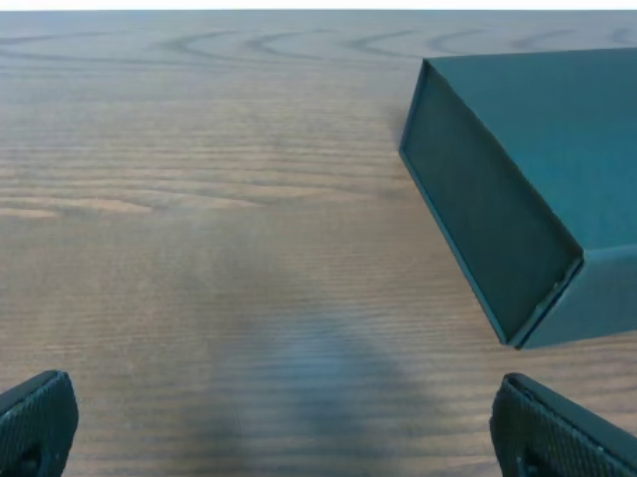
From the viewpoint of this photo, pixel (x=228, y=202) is 0.32 metres away.
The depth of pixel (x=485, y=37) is 0.55 metres.
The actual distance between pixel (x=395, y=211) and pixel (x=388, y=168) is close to 0.05 metres.
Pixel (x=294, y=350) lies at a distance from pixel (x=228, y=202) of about 0.12 metres.
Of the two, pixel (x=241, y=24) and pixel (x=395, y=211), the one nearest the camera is pixel (x=395, y=211).
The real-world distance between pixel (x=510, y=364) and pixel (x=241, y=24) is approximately 0.45 metres.
